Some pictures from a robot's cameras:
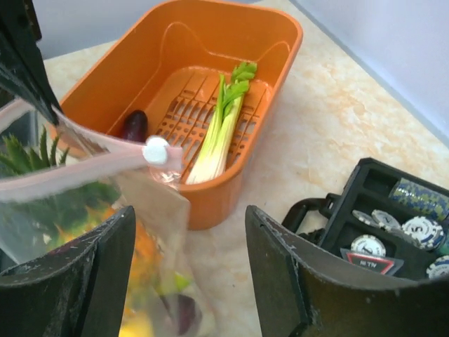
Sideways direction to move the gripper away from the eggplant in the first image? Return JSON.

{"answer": "right"}

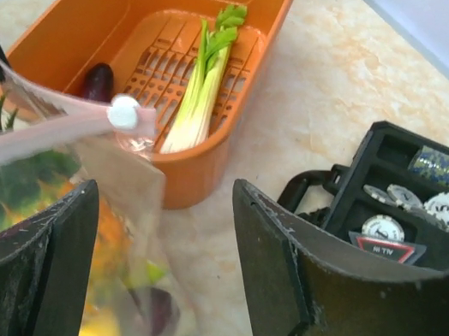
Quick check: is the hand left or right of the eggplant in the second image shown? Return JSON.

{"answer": "right"}

